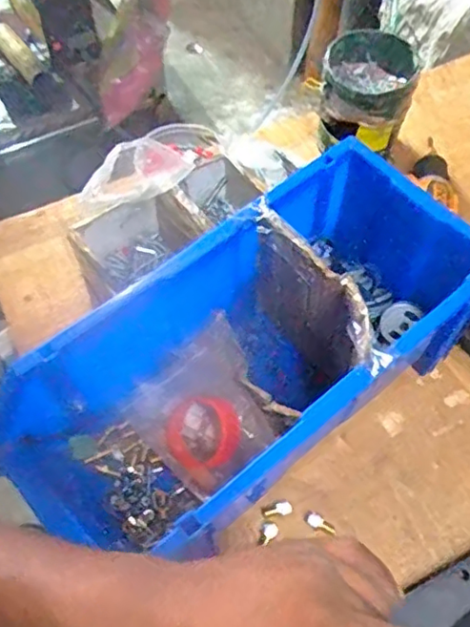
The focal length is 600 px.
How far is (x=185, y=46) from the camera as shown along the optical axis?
7.597 feet

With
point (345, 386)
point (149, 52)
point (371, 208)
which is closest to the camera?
point (345, 386)

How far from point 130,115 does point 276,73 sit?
0.78 m

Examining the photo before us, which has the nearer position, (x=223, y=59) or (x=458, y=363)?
(x=458, y=363)

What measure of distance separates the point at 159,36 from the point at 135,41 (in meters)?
0.06

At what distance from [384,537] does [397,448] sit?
0.316 ft

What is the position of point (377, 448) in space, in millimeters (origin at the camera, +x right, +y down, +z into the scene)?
(148, 141, 614)

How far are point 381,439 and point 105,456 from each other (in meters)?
0.29

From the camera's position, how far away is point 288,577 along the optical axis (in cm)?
23.8

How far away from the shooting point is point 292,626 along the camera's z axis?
0.23m

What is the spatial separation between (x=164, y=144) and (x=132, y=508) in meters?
0.46

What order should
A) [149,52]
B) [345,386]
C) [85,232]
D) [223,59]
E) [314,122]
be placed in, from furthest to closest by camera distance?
[223,59] > [149,52] > [314,122] > [85,232] > [345,386]

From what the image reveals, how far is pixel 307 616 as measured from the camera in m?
0.23

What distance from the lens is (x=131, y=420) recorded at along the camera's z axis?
606mm

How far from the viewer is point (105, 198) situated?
689mm

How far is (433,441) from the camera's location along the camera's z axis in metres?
0.62

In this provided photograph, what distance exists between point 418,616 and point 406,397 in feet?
0.72

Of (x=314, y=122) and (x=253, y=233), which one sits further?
(x=314, y=122)

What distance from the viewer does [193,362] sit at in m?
0.62

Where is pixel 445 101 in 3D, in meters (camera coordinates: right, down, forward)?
(0.308, -0.307, 0.894)

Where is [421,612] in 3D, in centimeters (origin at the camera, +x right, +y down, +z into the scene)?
(16.9, 27.0, 52.2)

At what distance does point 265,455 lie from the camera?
1.453 ft

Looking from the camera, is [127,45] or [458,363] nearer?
[458,363]
